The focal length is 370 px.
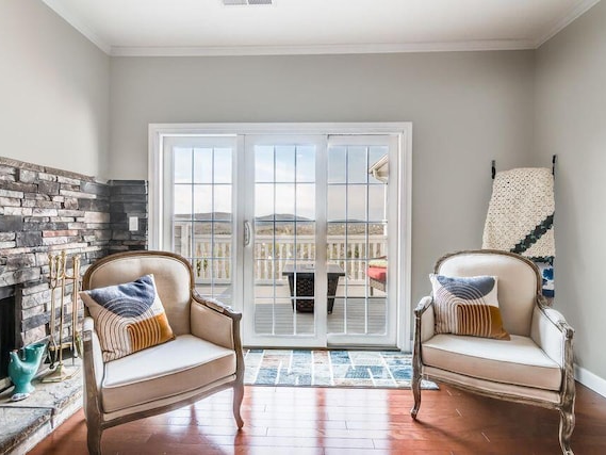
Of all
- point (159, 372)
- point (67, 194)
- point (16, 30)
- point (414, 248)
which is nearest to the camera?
point (159, 372)

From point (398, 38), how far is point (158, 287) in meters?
2.64

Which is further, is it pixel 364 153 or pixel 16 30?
pixel 364 153

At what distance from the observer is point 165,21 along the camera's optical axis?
9.08ft

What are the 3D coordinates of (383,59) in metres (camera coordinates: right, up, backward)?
(0.67, 1.40, -3.14)

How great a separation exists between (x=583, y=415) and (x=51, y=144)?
3743 millimetres

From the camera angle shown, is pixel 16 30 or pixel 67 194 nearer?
pixel 16 30

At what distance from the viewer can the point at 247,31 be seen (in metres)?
2.89

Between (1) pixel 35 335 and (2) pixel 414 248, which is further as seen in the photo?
(2) pixel 414 248

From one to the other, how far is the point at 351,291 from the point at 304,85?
1804 mm

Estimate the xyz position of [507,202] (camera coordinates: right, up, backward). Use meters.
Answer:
(1.59, 0.19, -2.95)

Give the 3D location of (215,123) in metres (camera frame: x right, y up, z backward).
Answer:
(-0.74, 0.88, -3.15)

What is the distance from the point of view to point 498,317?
2.26 metres

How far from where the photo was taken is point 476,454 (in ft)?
6.10

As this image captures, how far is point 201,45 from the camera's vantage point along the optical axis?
3.11 m

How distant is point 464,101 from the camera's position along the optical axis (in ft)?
10.3

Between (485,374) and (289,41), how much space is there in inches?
108

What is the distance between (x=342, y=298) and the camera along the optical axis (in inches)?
129

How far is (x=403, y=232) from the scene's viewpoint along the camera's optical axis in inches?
124

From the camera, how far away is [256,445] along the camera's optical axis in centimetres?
190

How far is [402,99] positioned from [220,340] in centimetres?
238

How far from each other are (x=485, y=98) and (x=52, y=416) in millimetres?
3705

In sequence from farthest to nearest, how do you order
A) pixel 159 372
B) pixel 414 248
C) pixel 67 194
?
pixel 414 248, pixel 67 194, pixel 159 372
